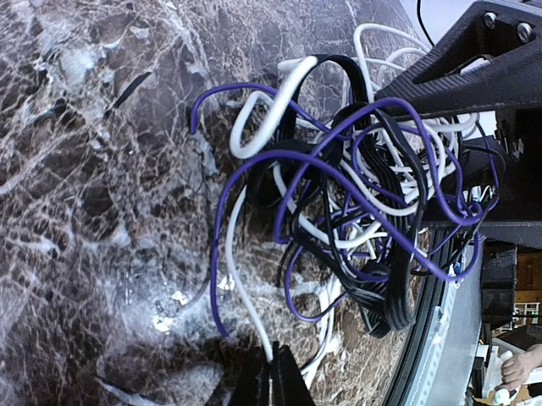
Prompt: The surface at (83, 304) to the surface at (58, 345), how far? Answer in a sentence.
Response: As the crow flies, the surface at (83, 304) to the surface at (58, 345) is 1.4 cm.

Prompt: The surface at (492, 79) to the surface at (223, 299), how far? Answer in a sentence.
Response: As the crow flies, the surface at (492, 79) to the surface at (223, 299) is 11.5 cm.

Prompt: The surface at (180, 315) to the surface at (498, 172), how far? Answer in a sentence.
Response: As the crow flies, the surface at (180, 315) to the surface at (498, 172) is 15.4 cm.

